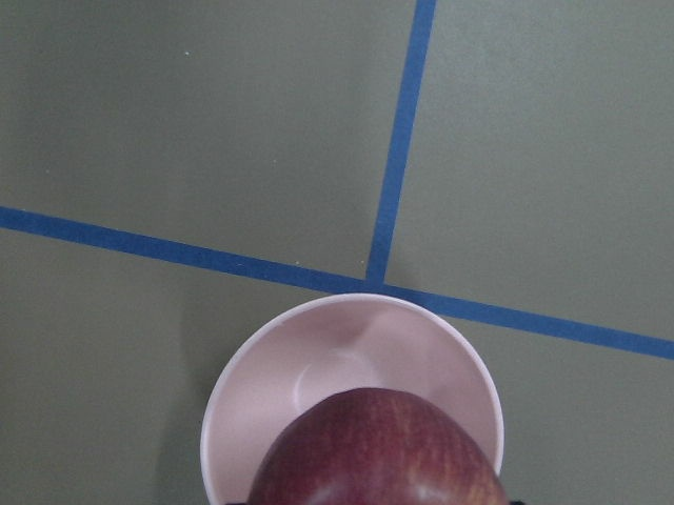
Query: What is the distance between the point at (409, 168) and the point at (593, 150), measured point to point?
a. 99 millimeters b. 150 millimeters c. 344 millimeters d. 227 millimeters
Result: a.
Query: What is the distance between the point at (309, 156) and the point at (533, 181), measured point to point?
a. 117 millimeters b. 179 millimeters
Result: a.
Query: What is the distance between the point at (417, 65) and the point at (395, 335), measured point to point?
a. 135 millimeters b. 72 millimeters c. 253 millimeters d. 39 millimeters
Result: a.
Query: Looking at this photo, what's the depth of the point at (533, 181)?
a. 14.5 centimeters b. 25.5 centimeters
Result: b.
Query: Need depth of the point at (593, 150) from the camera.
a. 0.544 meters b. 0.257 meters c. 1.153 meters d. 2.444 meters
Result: b.
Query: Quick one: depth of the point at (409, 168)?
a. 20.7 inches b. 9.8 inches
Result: b.
